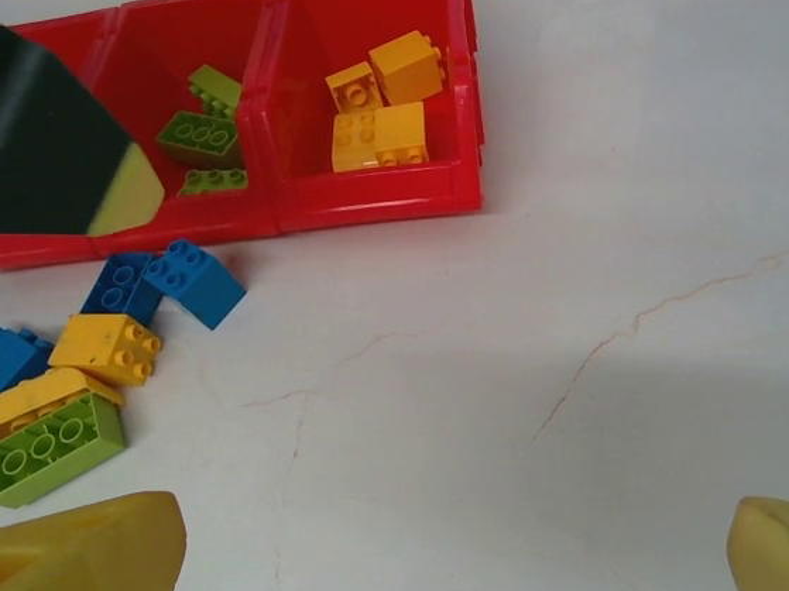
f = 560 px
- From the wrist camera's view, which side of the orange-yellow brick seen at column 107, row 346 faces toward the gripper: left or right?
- Right.
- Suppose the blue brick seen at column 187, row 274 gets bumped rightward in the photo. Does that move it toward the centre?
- Yes.
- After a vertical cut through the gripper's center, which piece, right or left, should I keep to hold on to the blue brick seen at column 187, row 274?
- Left.
